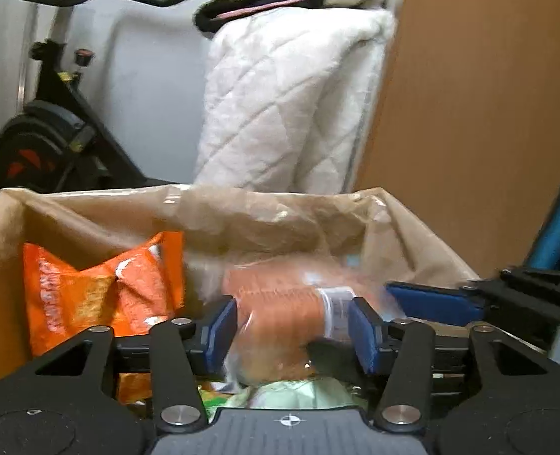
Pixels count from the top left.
**Question:** What's farther from the viewpoint: the white quilted blanket at [289, 97] or point [359, 242]?
**Answer:** the white quilted blanket at [289, 97]

**Question:** How much greater is the camera distance to the exercise bike at [47, 127] than to the orange cracker packet at [283, 303]?
**Answer:** approximately 28.9 inches

**Question:** i need the depth for the open brown box at [97, 207]
**Answer:** approximately 9.9 inches

**Question:** Along the viewing direction, how far away is the orange snack bag at [97, 293]?
**Answer:** approximately 8.3 inches

**Question:** Give the depth of point [12, 202] relative to the camera.
**Answer:** approximately 8.4 inches

